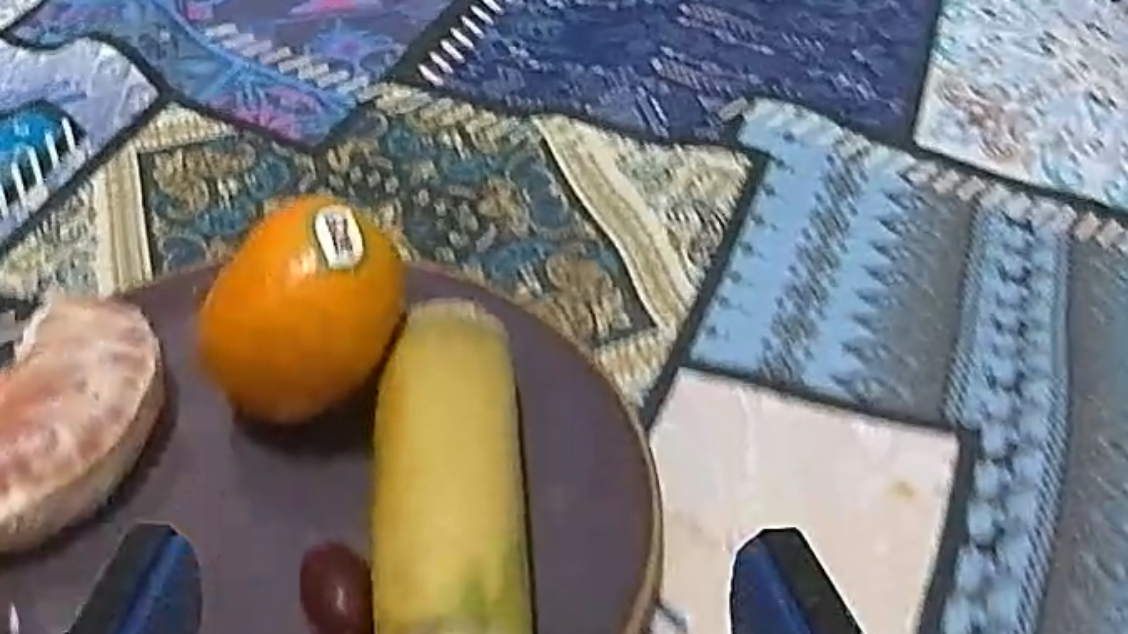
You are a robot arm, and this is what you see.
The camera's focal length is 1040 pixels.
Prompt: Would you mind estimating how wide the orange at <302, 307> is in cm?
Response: 5.2 cm

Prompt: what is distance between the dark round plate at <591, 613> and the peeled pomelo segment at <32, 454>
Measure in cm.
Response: 14.9 cm

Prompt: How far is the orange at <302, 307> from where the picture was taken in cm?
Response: 26.5 cm

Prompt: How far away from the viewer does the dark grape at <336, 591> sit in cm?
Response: 24.0 cm

